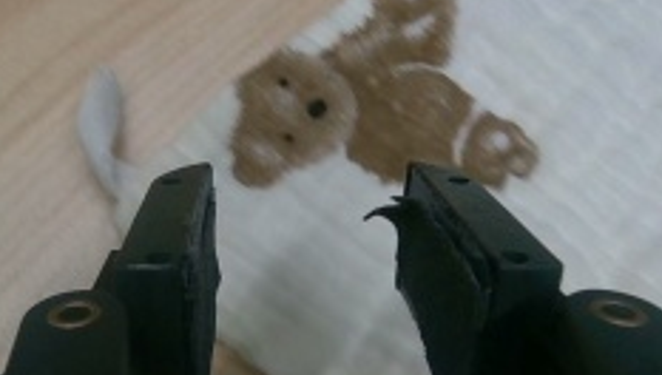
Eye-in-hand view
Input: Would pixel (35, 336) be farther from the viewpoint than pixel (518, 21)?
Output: No.
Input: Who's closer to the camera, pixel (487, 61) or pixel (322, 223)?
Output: Pixel (322, 223).
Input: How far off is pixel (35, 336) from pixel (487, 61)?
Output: 0.137 metres.
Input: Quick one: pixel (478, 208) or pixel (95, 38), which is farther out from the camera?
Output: Pixel (95, 38).
